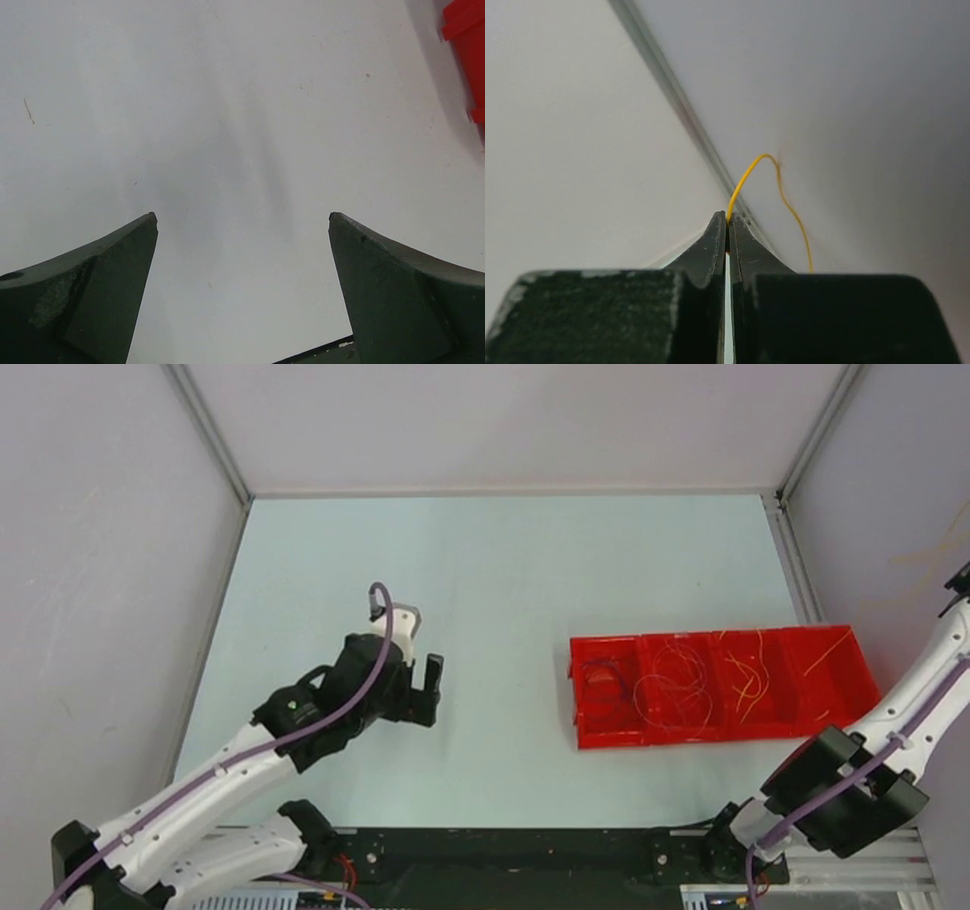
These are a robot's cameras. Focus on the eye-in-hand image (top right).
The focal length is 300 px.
depth reading for the point at <925, 318>	3.1 cm
sensor-to-point at <503, 150> distance	48.1 cm
shallower of the point at <565, 223> and the point at <683, 58>	The point at <683, 58>
depth at the point at <555, 72>	45.4 cm
the point at <595, 261> compared to the point at <540, 48>, nearer	The point at <540, 48>
the point at <595, 261> distance from the point at <683, 58>	49.9 cm
